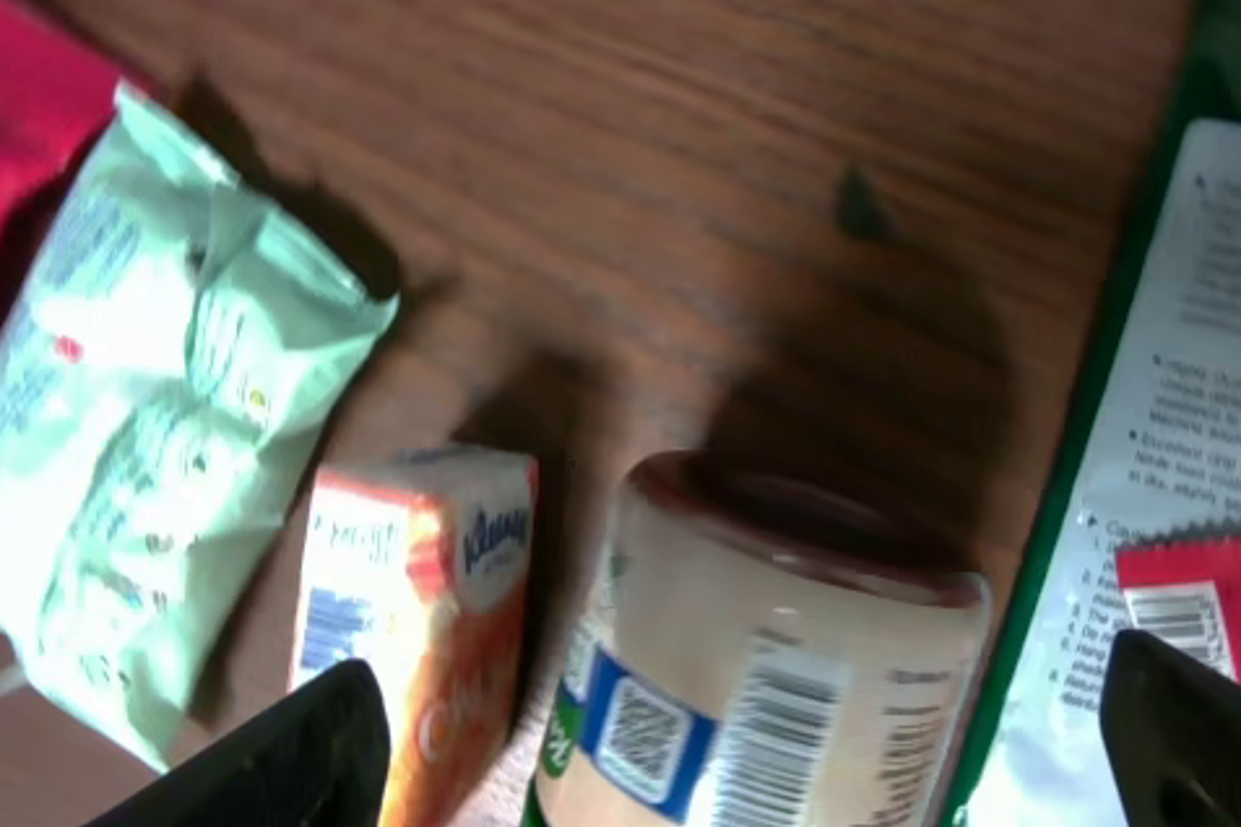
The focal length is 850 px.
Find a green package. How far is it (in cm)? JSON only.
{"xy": [196, 326], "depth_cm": 16.9}
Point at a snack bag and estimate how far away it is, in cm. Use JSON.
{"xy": [422, 518], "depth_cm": 13.6}
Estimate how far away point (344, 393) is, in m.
0.192
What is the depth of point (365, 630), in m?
0.138
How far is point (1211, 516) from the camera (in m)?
0.158
